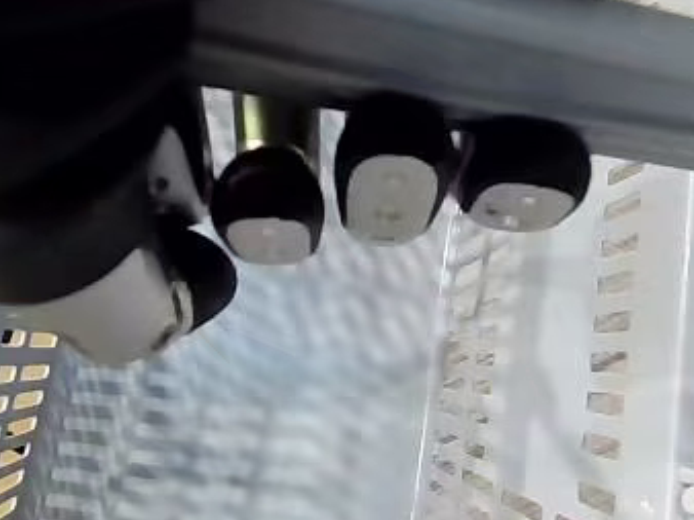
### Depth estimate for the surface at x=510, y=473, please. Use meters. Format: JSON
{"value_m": 0.251}

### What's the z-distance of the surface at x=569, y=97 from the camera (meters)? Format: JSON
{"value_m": 0.082}

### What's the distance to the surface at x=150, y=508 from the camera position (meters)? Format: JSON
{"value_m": 0.308}

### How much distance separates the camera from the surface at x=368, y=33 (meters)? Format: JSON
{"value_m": 0.072}

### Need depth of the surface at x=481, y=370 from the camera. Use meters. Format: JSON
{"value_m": 0.292}

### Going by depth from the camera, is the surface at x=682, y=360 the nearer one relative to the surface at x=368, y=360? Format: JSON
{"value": true}

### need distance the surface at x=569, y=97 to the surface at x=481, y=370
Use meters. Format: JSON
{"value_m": 0.225}

